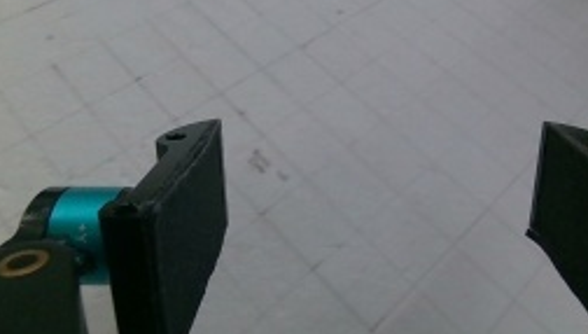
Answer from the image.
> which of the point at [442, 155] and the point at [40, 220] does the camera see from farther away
The point at [442, 155] is the more distant one.
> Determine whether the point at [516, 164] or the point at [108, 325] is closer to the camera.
That would be the point at [108, 325].
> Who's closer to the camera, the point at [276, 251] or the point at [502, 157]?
The nearer one is the point at [276, 251].
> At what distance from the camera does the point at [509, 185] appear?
Close to 177 millimeters.
